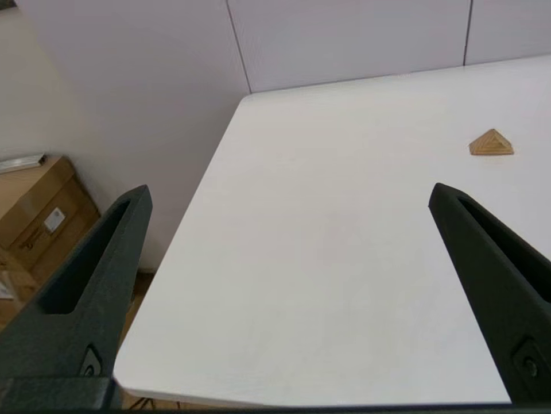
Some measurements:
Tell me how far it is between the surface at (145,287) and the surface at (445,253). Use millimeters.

1277 mm

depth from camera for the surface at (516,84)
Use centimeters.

58.1 cm

